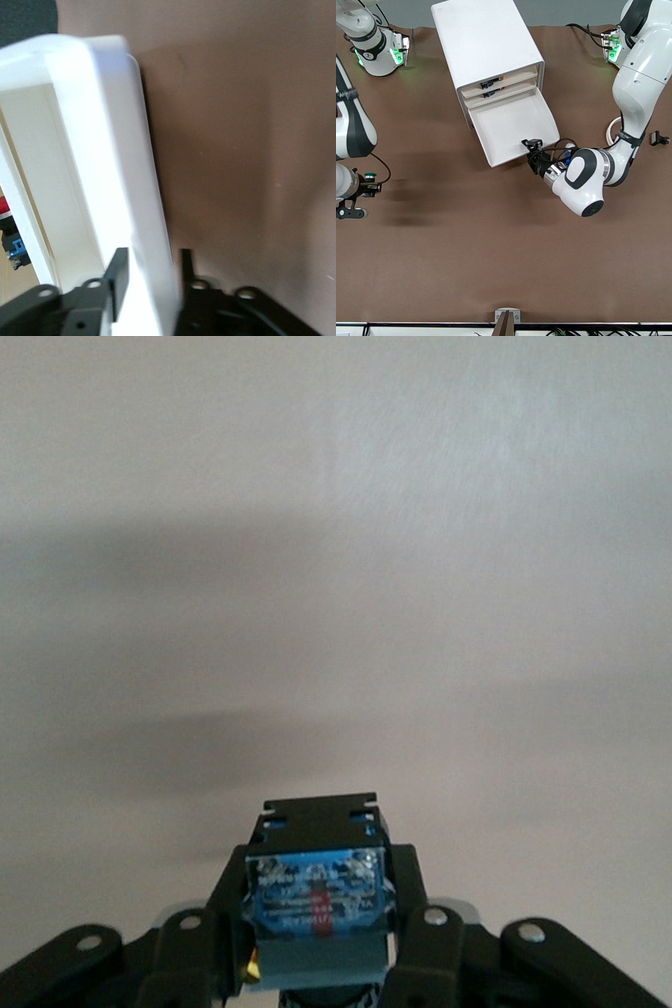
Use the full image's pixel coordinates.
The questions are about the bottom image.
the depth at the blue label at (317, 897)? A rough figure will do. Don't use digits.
one hundred thirty millimetres
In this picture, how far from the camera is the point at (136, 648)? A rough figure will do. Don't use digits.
two hundred fifty-seven millimetres
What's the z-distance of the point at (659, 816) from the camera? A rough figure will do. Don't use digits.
two hundred ninety-three millimetres
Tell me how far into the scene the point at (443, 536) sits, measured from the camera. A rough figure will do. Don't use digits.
two hundred forty-five millimetres
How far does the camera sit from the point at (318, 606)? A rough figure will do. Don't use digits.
two hundred fifty-three millimetres
